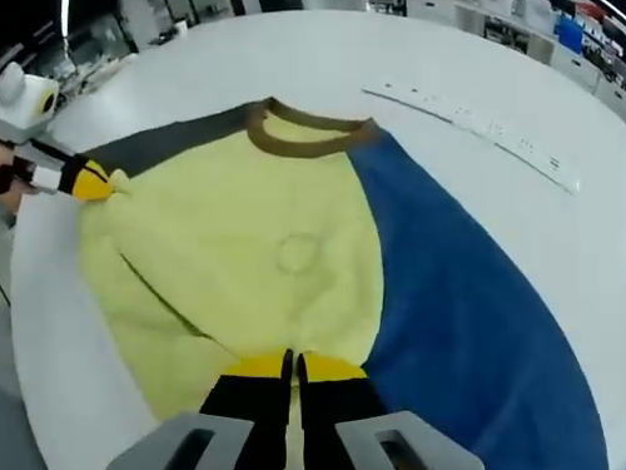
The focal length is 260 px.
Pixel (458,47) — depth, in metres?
That's 0.407 m.

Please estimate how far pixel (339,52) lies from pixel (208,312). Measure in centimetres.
My estimate is 46.4 cm.

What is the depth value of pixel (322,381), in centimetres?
It's roughly 8.6 cm from the lens.

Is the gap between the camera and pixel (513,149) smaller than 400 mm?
yes

